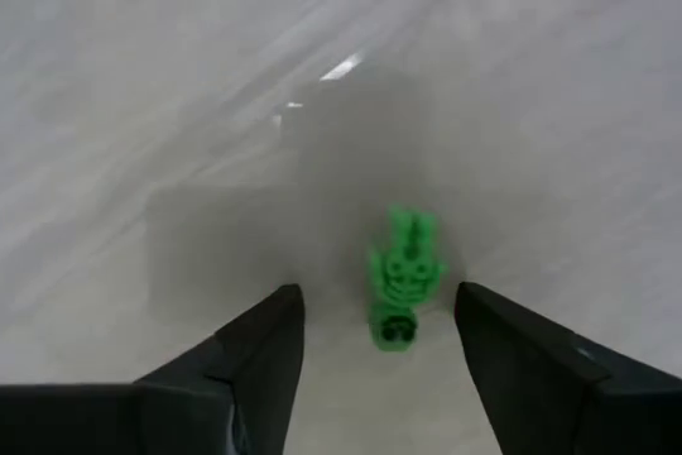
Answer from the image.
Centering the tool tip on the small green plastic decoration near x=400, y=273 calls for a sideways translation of 4 millimetres right.
